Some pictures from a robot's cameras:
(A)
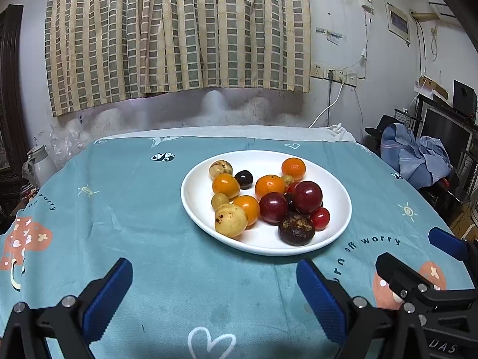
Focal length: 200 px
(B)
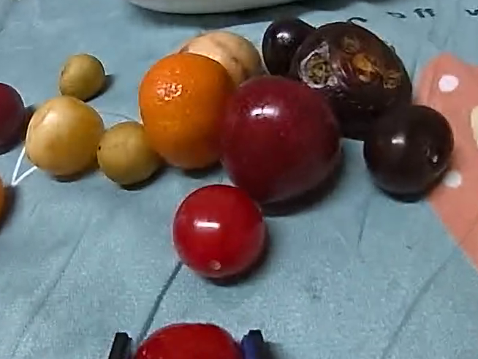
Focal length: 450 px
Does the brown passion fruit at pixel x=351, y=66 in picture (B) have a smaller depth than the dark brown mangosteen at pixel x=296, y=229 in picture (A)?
yes
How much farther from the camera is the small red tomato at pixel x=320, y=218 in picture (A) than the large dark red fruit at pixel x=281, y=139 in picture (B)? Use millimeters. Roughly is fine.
104
